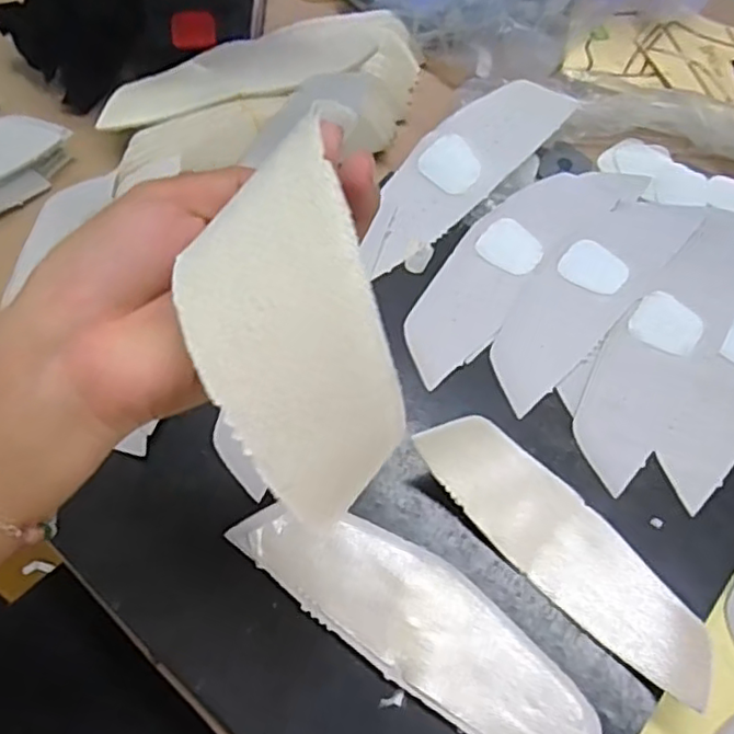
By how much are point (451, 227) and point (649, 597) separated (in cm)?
24.1

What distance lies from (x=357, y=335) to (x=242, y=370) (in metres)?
0.031

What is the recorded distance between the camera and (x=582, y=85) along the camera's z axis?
47.8cm

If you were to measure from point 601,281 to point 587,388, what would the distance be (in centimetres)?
6.8

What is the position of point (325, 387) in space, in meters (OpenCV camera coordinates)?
(-0.011, 0.005, 0.178)

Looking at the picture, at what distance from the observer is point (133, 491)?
0.371 metres

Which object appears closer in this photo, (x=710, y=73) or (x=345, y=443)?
(x=345, y=443)

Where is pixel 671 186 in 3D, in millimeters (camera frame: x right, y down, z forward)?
(209, -124, 470)

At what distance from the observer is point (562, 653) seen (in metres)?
0.337

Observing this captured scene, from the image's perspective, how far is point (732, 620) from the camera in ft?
1.203

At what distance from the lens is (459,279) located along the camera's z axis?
42.1cm

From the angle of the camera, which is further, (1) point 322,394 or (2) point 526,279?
(2) point 526,279

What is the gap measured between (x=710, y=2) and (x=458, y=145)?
0.279 metres

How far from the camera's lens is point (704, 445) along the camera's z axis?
37.7 centimetres

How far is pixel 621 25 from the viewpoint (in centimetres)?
52.7

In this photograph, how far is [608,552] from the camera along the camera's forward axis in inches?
13.92

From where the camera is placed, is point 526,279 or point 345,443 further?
point 526,279

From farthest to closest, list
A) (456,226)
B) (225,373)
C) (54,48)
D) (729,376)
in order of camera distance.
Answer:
(54,48) → (456,226) → (729,376) → (225,373)

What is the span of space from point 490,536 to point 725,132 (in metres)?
0.314

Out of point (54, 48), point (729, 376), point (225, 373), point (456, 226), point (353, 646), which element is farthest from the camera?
point (54, 48)

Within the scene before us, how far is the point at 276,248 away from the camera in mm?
172

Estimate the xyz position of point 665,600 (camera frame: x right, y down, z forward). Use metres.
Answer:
(0.147, 0.115, 0.335)

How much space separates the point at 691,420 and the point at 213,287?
30.4 cm
